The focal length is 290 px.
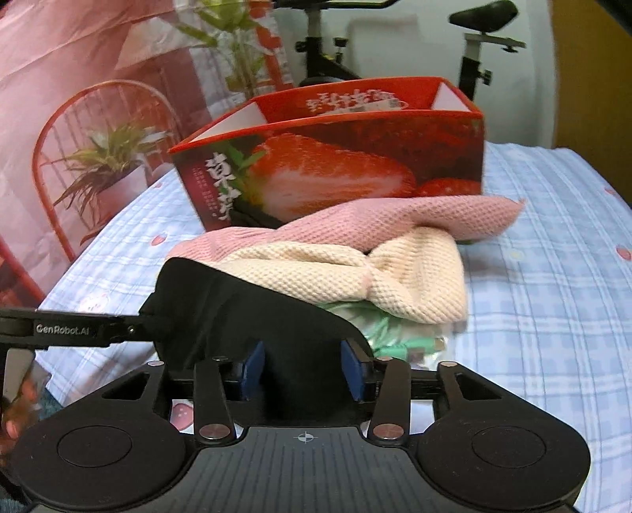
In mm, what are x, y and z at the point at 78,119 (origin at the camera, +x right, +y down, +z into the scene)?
(-501, -347, 439)

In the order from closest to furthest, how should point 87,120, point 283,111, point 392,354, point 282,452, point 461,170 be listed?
point 282,452, point 392,354, point 461,170, point 283,111, point 87,120

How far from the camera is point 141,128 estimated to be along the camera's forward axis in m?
0.58

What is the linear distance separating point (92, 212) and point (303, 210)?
22.33 inches

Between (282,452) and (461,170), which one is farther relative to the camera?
(461,170)

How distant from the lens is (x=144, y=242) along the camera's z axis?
411 mm

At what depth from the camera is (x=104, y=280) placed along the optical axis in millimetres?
362

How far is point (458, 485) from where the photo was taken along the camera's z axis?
37 millimetres

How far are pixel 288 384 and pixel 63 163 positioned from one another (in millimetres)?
675

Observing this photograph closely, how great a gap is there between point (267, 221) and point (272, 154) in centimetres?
6.7

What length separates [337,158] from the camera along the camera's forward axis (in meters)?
0.23

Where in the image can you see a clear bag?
(399, 339)

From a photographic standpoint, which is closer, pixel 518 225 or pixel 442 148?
pixel 442 148

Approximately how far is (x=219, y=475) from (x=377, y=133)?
0.23 meters

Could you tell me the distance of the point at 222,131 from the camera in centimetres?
34.8

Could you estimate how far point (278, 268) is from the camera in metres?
0.21

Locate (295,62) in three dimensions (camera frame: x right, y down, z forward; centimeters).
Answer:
(-3.3, -89.6, 100.1)

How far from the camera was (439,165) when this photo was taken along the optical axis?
207 mm

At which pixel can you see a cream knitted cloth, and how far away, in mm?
(356, 276), 197 mm
